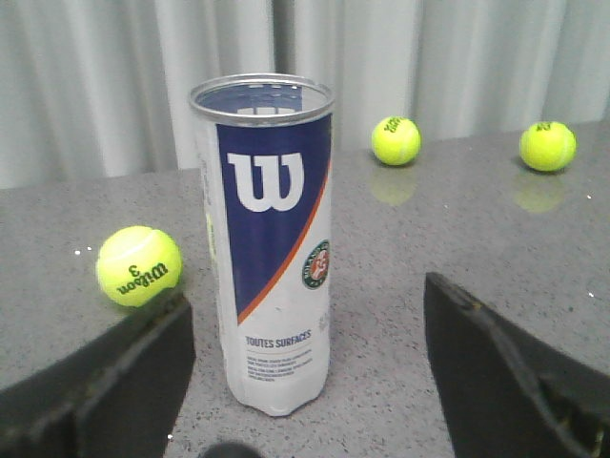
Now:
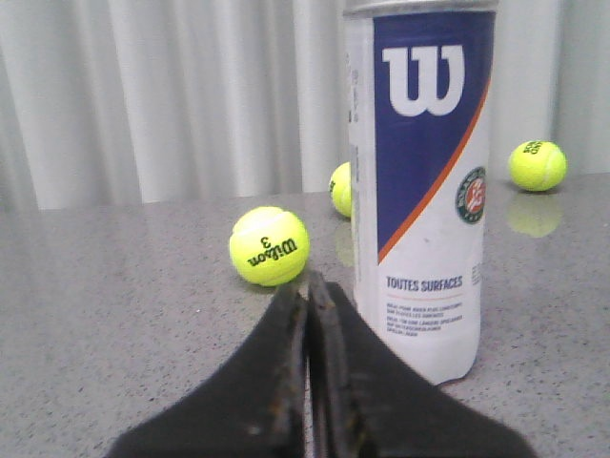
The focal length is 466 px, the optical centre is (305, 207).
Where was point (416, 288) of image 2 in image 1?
[271, 345]
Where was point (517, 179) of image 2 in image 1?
[379, 154]
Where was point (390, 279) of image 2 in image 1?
[248, 338]
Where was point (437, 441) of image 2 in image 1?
on the gripper
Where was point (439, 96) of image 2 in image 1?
[282, 196]
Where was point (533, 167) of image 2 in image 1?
[391, 145]
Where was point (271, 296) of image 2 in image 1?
hidden
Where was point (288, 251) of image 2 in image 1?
[158, 275]
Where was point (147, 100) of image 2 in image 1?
out of view
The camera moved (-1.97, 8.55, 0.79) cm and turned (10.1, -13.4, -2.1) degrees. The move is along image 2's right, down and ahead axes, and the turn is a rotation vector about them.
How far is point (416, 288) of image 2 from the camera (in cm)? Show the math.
Same point in image 1: (271, 345)
Lens distortion: small
Corrected for the turn = (271, 345) rotated by (-10.1, 13.4, 2.1) degrees = (375, 443)
Disparity in y = 443 - 288 = 155 px
Pixels from centre = 443 - 207 = 236 px
Depth = (focal length · move down - pixels from centre · move ahead) / disparity = (466 · 8.55 - 236 · 0.79) / 155 = (3984.3 - 186.44) / 155 = 3797.86 / 155 = 24.5 cm
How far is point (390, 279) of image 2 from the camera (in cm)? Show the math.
Same point in image 1: (248, 338)
Lens distortion: small
Corrected for the turn = (248, 338) rotated by (-10.1, 13.4, 2.1) degrees = (351, 432)
Disparity in y = 432 - 279 = 153 px
Pixels from centre = 432 - 207 = 225 px
Depth = (focal length · move down - pixels from centre · move ahead) / disparity = (466 · 8.55 - 225 · 0.79) / 153 = (3984.3 - 177.75) / 153 = 3806.55 / 153 = 24.9 cm
